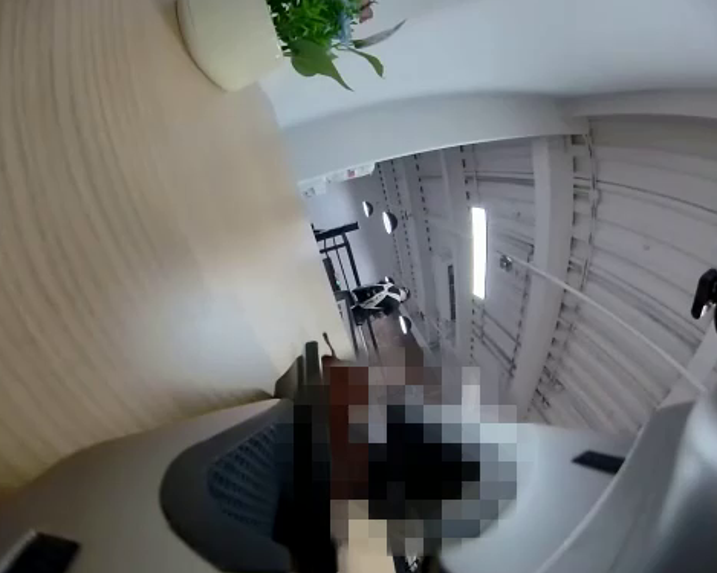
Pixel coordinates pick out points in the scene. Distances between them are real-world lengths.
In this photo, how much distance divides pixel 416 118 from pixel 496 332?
10.759 ft

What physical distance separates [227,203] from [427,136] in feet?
4.221

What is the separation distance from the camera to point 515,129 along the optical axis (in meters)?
1.125

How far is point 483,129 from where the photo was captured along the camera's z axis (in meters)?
1.109

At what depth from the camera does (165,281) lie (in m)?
0.082

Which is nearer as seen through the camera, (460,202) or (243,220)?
(243,220)

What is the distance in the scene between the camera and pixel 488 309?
3.323 m

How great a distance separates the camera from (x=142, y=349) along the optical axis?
0.203 ft

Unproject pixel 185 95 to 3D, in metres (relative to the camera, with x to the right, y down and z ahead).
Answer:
(-0.122, -0.141, 0.111)

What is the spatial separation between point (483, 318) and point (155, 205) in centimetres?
403.0

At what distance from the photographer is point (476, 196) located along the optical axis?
295.1 centimetres

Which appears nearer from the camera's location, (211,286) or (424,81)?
(211,286)

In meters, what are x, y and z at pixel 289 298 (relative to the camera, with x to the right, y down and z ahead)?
(-0.087, 0.016, 0.283)

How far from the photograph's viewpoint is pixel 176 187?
99 millimetres

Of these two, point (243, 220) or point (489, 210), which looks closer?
point (243, 220)

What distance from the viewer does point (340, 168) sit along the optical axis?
1123 mm

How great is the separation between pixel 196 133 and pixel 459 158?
3.633m
